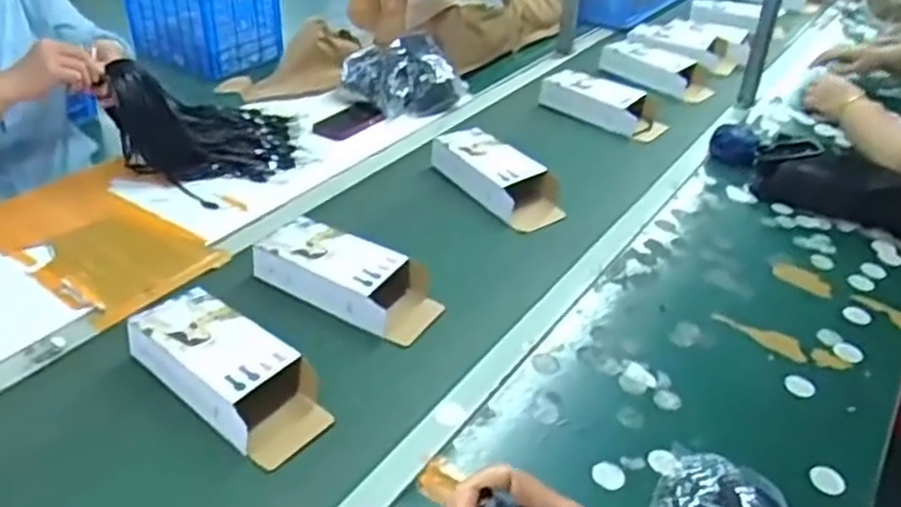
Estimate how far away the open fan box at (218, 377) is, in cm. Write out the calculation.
Edge pixels: (155, 305), (310, 442)
Physical size ≈ 23.4 cm
Apparent size = √((310 - 155)² + (442 - 305)²) = 207 px
Focal length ≈ 740 px
Distance from the camera = focal length · physical size / apparent size = 740 · 23.4 / 207 = 83.7 cm
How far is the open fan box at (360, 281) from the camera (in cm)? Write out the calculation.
Edge pixels: (264, 238), (438, 317)
Physical size ≈ 25.5 cm
Apparent size = √((438 - 264)² + (317 - 238)²) = 191 px
Distance from the camera = focal length · physical size / apparent size = 740 · 25.5 / 191 = 98.8 cm
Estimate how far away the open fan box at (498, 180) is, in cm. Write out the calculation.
Edge pixels: (443, 134), (559, 220)
Physical size ≈ 23.9 cm
Apparent size = √((559 - 443)² + (220 - 134)²) = 144 px
Distance from the camera = focal length · physical size / apparent size = 740 · 23.9 / 144 = 122.8 cm
